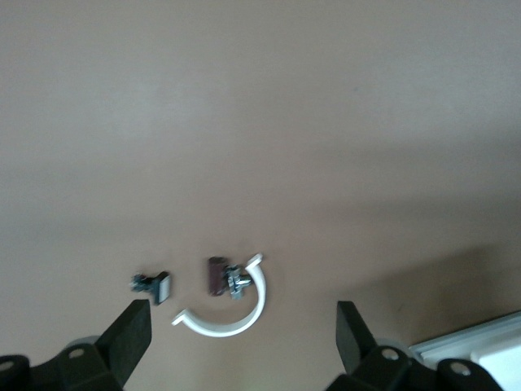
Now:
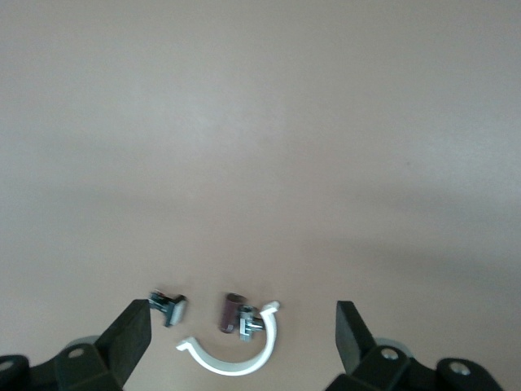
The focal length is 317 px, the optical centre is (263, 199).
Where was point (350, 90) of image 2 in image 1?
[286, 26]
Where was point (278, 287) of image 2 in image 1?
[258, 240]
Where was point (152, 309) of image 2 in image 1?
[138, 293]
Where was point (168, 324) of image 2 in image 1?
[157, 303]
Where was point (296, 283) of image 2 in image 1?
[274, 232]
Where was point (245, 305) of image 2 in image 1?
[229, 265]
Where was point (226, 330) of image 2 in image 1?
[216, 293]
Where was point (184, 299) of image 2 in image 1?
[168, 274]
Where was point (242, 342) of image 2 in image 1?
[234, 301]
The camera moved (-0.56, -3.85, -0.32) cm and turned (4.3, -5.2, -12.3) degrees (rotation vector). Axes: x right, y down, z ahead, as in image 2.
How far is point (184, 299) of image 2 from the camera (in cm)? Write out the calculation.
Match in image 1: (168, 274)
Lens distortion: small
Without the rotation = (168, 274) rotated by (-4.3, 5.2, 12.3) degrees = (181, 278)
Disparity in y = 278 - 299 = -21 px
Pixels from centre = 278 - 199 = 79 px
Depth = (focal length * move down - pixels from centre * move ahead) / disparity = (317 * (-3.85) - 79 * (-0.32)) / (-21) = (-1220.45 - (-25.28)) / (-21) = -1195.17 / (-21) = 56.9 cm
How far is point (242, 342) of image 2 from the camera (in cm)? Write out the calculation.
Match in image 1: (234, 301)
Lens distortion: small
Without the rotation = (234, 301) rotated by (-4.3, 5.2, 12.3) degrees = (238, 321)
Disparity in y = 321 - 342 = -21 px
Pixels from centre = 321 - 199 = 122 px
Depth = (focal length * move down - pixels from centre * move ahead) / disparity = (317 * (-3.85) - 122 * (-0.32)) / (-21) = (-1220.45 - (-39.04)) / (-21) = -1181.41 / (-21) = 56.3 cm
